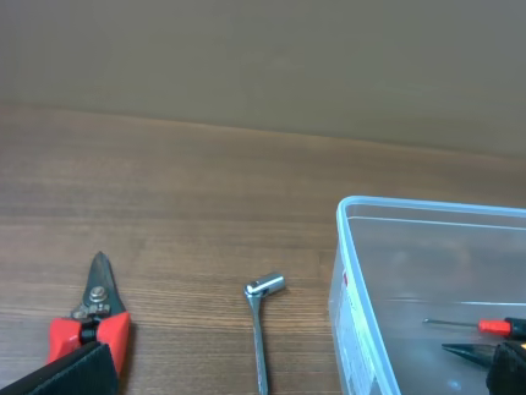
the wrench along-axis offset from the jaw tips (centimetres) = 20.1
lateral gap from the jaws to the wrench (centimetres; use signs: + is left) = 2.8
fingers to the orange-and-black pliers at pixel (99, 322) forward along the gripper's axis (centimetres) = 14.4
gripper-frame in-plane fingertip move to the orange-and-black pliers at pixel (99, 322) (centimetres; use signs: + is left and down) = 14.2, 11.1
